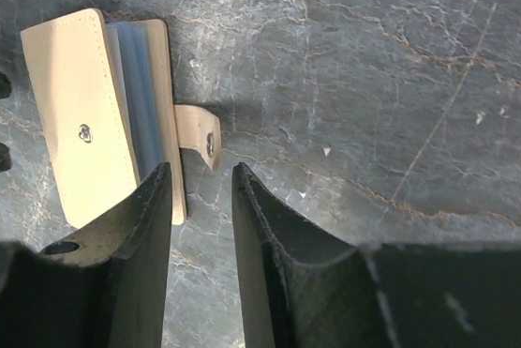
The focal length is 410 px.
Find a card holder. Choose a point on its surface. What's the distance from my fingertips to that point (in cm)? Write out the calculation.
Where the fingertips would meet: pixel (201, 169), depth: about 15.0 cm
Card holder: pixel (98, 66), depth: about 16.6 cm
Forward = object depth - fingertip depth = 16.6 - 15.0 = 1.6 cm
Right of the fingertips: about -4.2 cm
Down from the fingertips: about -4.1 cm
Total distance = sqrt(forward^2 + right^2 + down^2) = sqrt(1.6^2 + (-4.2)^2 + (-4.1)^2) = 6.1 cm
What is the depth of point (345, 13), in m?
0.158
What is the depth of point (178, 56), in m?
0.192
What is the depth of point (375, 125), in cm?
16.4
